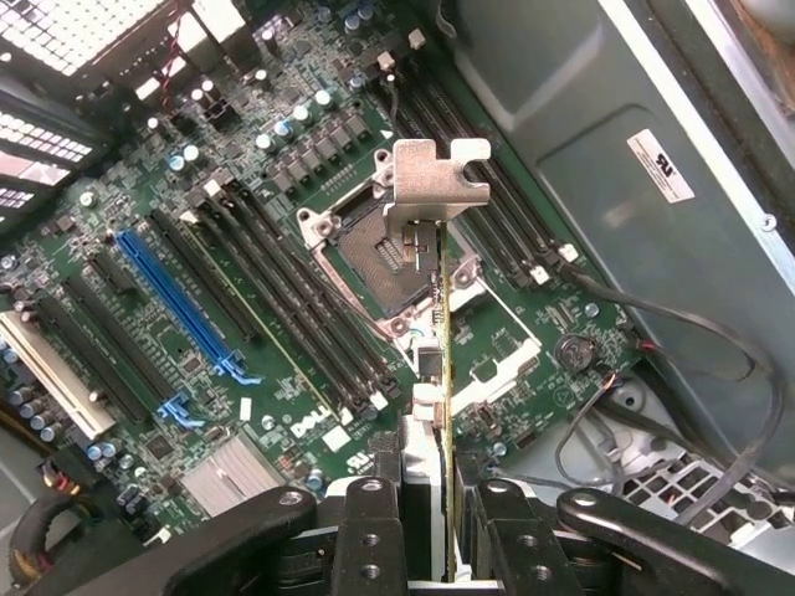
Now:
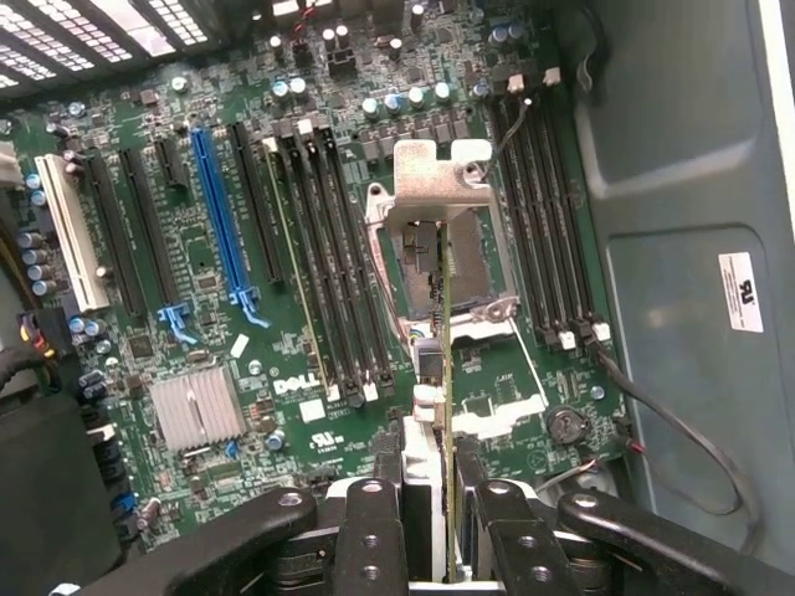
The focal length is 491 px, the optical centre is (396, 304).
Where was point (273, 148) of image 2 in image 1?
[193, 219]
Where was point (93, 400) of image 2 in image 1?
[139, 512]
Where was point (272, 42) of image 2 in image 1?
[150, 125]
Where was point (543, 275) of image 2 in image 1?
[492, 224]
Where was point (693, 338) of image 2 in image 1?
[646, 225]
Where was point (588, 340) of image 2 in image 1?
[558, 267]
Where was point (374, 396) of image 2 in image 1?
[383, 403]
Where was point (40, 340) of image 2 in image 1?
[63, 482]
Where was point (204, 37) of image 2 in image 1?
[88, 149]
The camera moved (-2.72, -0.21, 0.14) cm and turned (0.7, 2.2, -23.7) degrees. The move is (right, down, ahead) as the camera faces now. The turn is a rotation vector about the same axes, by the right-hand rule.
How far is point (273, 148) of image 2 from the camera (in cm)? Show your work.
In image 1: (193, 219)
Lens distortion: small
Corrected for the turn = (193, 219) rotated by (-0.7, -2.2, 23.7) degrees = (223, 145)
Disparity in x = 223 - 273 = -50 px
Pixels from centre = 223 - 396 = -173 px
Depth = (focal length * move right - pixels from centre * move ahead) / disparity = (491 * (-2.72) - (-173) * 0.14) / (-50) = (-1335.52 - (-24.22)) / (-50) = -1311.3 / (-50) = 26.2 cm
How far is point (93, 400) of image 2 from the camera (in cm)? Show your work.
In image 1: (139, 512)
Lens distortion: small
Corrected for the turn = (139, 512) rotated by (-0.7, -2.2, 23.7) degrees = (48, 396)
Disparity in x = 48 - 93 = -45 px
Pixels from centre = 48 - 396 = -348 px
Depth = (focal length * move right - pixels from centre * move ahead) / disparity = (491 * (-2.72) - (-348) * 0.14) / (-45) = (-1335.52 - (-48.72)) / (-45) = -1286.8 / (-45) = 28.6 cm
